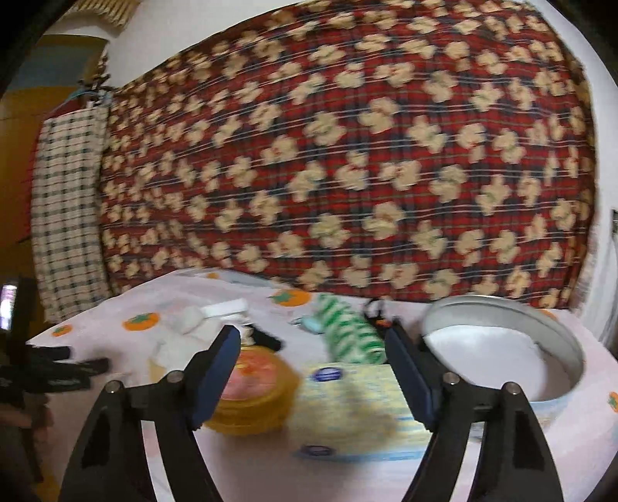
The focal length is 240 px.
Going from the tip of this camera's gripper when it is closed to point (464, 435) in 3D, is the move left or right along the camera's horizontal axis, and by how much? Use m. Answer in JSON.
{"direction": "right", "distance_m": 0.042}

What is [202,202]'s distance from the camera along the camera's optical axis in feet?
1.793

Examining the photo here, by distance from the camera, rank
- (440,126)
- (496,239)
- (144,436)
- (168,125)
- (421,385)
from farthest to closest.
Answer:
1. (168,125)
2. (496,239)
3. (440,126)
4. (144,436)
5. (421,385)

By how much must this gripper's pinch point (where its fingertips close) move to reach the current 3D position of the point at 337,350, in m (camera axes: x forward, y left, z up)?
(0.159, -0.032, -0.071)

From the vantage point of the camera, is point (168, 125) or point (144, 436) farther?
point (168, 125)

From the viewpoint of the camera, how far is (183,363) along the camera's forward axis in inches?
8.62

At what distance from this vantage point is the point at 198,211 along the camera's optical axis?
560 millimetres

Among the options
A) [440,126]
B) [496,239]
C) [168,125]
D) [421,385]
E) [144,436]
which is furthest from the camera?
[168,125]

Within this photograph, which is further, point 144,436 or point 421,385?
point 144,436

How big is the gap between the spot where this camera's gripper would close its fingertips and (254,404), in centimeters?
10.2

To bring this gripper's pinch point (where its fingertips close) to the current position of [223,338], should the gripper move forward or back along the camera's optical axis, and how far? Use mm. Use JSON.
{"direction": "back", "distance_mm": 31}

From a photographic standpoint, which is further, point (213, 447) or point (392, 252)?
point (392, 252)

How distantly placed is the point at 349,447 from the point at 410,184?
414 mm

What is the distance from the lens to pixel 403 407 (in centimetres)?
15.7

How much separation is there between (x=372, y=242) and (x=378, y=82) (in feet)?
1.072

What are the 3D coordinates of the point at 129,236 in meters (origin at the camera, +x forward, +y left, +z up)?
(0.732, 0.721, 0.119)

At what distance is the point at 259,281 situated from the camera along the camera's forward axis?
0.576 m

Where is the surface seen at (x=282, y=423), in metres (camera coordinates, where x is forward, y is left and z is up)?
(0.172, 0.025, -0.136)

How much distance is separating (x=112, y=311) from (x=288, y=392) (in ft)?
1.575

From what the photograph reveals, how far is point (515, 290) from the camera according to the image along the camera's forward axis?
1.296 feet

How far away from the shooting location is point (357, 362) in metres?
0.247

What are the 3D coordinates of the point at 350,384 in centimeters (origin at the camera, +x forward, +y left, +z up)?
(19.0, -3.5, -10.5)

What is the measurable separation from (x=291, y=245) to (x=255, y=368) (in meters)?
0.328

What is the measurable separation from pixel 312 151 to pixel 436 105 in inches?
10.74

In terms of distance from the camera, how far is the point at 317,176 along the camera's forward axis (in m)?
0.444

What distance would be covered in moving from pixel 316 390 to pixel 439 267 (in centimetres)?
37.5

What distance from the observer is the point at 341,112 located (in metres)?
0.387
